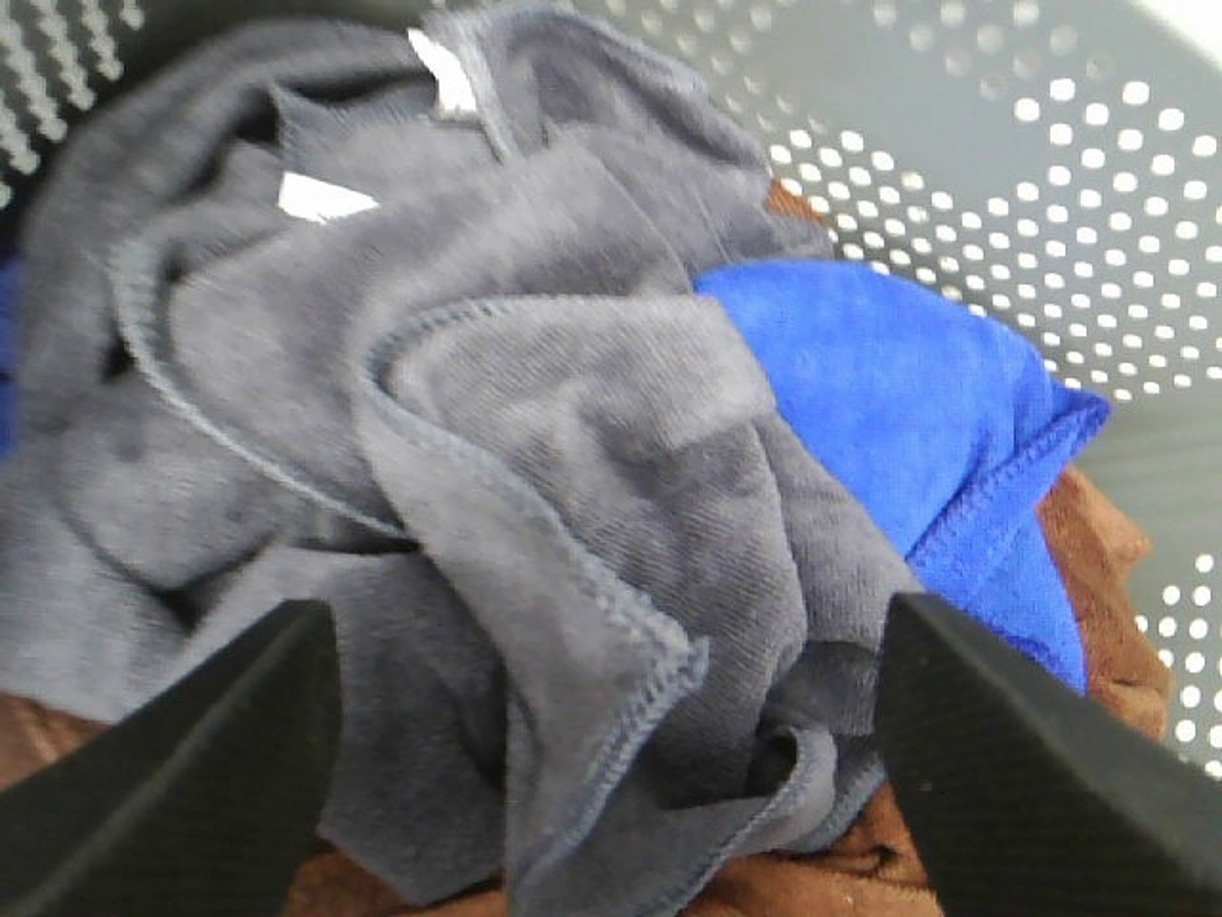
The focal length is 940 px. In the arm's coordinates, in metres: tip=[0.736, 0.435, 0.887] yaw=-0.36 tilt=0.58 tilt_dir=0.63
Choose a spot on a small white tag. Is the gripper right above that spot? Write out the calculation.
Small white tag: at (308, 199)
Where the gripper would land: (569, 648)
Offset right in the picture ~ -0.035 m
Offset up in the picture ~ 0.087 m
Picture right, in the arm's axes = (cos(yaw), sin(yaw)) = (cos(-0.36), sin(-0.36)) = (0.936, -0.352)
Picture up, in the arm's axes = (-sin(yaw), cos(yaw)) = (0.352, 0.936)
Move = offset right * picture right + offset up * picture up = -0.035 * (0.936, -0.352) + 0.087 * (0.352, 0.936) = (-0.002, 0.094) m
New position = tip + move = (0.736, 0.435) + (-0.002, 0.094) = (0.734, 0.529) m
Length of the move = sqrt((-0.002)**2 + 0.094**2) = 0.094 m
Lined up (within 0.02 m)? 0.094 >= 0.02, so no
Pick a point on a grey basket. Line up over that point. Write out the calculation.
Grey basket: at (1012, 153)
Where the gripper would land: (569, 648)
Offset right in the picture ~ 0.125 m
Offset up in the picture ~ 0.108 m
Picture right, in the arm's axes = (cos(yaw), sin(yaw)) = (cos(-0.36), sin(-0.36)) = (0.936, -0.352)
Picture up, in the arm's axes = (-sin(yaw), cos(yaw)) = (0.352, 0.936)
Move = offset right * picture right + offset up * picture up = 0.125 * (0.936, -0.352) + 0.108 * (0.352, 0.936) = (0.155, 0.057) m
New position = tip + move = (0.736, 0.435) + (0.155, 0.057) = (0.891, 0.492) m
Length of the move = sqrt(0.155**2 + 0.057**2) = 0.165 m
Already lined up (within 0.02 m)? 0.165 >= 0.02, so no
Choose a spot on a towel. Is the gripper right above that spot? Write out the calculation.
Towel: at (923, 402)
Where the gripper would land: (569, 648)
Offset right in the picture ~ 0.122 m
Offset up in the picture ~ 0.051 m
Picture right, in the arm's axes = (cos(yaw), sin(yaw)) = (cos(-0.36), sin(-0.36)) = (0.936, -0.352)
Picture up, in the arm's axes = (-sin(yaw), cos(yaw)) = (0.352, 0.936)
Move = offset right * picture right + offset up * picture up = 0.122 * (0.936, -0.352) + 0.051 * (0.352, 0.936) = (0.132, 0.005) m
New position = tip + move = (0.736, 0.435) + (0.132, 0.005) = (0.868, 0.440) m
Length of the move = sqrt(0.132**2 + 0.005**2) = 0.132 m
Lined up (within 0.02 m)? 0.132 >= 0.02, so no
